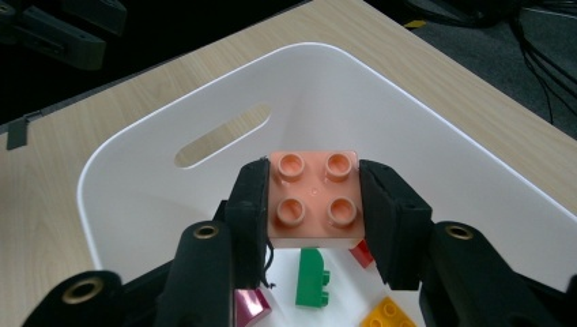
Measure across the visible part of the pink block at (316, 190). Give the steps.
True span: about 3.5 cm
Opposite edges: (316, 151), (316, 245)
Span in the image = 245 - 151 = 94 px
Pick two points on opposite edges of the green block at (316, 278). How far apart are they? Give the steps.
True span: about 2.5 cm
Opposite edges: (298, 277), (328, 279)
Span in the image = sqrt((328 - 298)^2 + (279 - 277)^2) = 30 px
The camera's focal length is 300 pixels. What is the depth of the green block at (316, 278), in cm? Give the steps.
Distance from the camera = focal length * true span / span in the image = 300 * 2.5 / 30 = 25.0 cm
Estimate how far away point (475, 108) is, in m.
0.357
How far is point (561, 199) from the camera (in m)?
0.292
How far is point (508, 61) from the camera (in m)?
1.292
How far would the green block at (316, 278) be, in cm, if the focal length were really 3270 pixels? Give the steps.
Distance from the camera = focal length * true span / span in the image = 3270 * 2.5 / 30 = 272.5 cm
